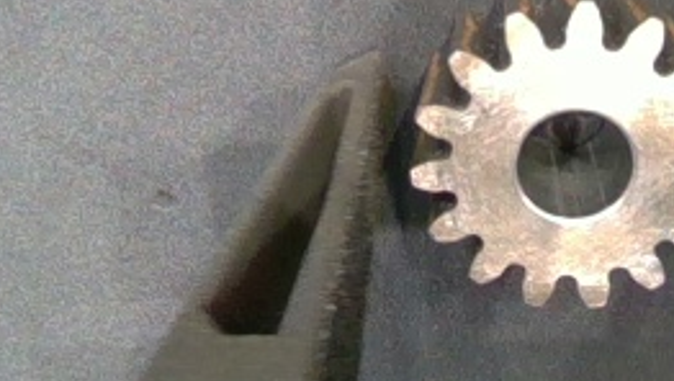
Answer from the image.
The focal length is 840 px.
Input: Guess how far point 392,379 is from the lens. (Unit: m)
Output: 0.151m
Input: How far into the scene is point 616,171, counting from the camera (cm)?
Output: 10.7cm
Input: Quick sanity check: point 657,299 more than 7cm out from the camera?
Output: yes
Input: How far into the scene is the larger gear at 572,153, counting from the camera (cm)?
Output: 11.1cm
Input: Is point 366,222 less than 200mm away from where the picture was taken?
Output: yes
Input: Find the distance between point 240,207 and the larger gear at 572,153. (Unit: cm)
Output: 5.7cm
